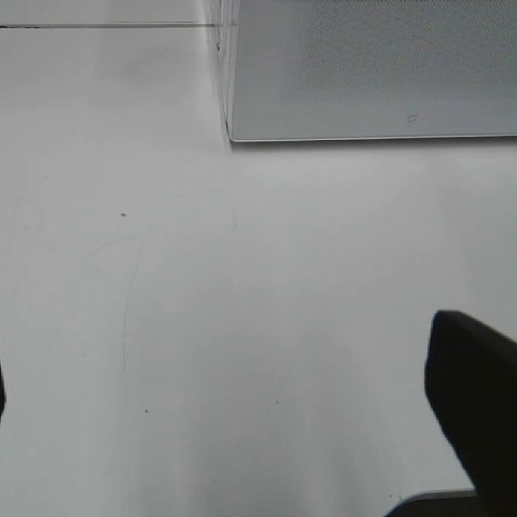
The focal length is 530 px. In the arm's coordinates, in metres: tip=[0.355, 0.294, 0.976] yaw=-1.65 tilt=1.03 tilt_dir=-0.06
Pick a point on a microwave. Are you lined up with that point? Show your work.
Microwave: at (315, 69)
Spot straight below the gripper: below the image
Error right in the image: about 0.090 m
Error up in the image: about 0.366 m
Image right, in the arm's axes = (cos(yaw), sin(yaw)) = (cos(-1.65), sin(-1.65)) = (-0.079, -0.997)
Image up, in the arm's axes = (-sin(yaw), cos(yaw)) = (0.997, -0.079)
Move = error right * image right + error up * image up = 0.090 * (-0.079, -0.997) + 0.366 * (0.997, -0.079) = (0.358, -0.119) m
New position = tip + move = (0.355, 0.294) + (0.358, -0.119) = (0.713, 0.175) m
Distance to move = sqrt(0.358^2 + (-0.119)^2) = 0.377 m
Lined up (within 0.02 m)? 0.377 >= 0.02, so no
